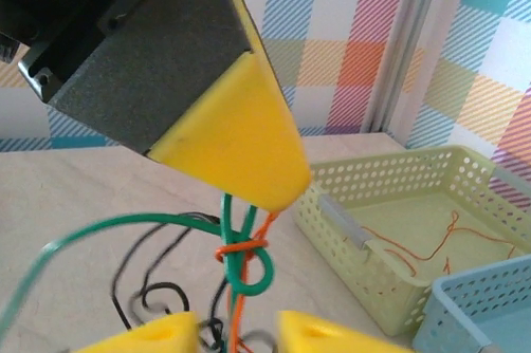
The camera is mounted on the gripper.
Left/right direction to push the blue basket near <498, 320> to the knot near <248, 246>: left.
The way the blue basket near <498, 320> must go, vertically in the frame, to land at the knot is up.
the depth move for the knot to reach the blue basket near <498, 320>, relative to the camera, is farther
